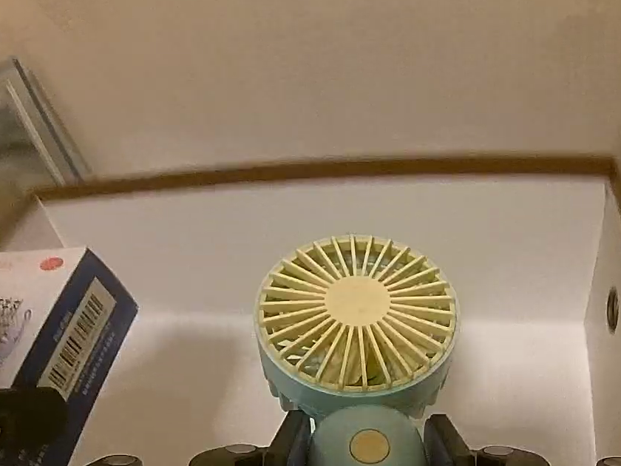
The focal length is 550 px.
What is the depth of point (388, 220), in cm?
28.1
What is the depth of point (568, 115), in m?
0.353
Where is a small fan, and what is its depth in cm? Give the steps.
Position in the image: (358, 317)
Edges: (257, 329), (457, 323)
Size in pixels = sqrt((457 - 257)^2 + (329 - 323)^2) = 200 px
Real size ≈ 5.5 cm
Distance = focal length * real size / size in pixels = 550 * 5.5 / 200 = 15.1 cm
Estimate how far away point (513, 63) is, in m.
0.336
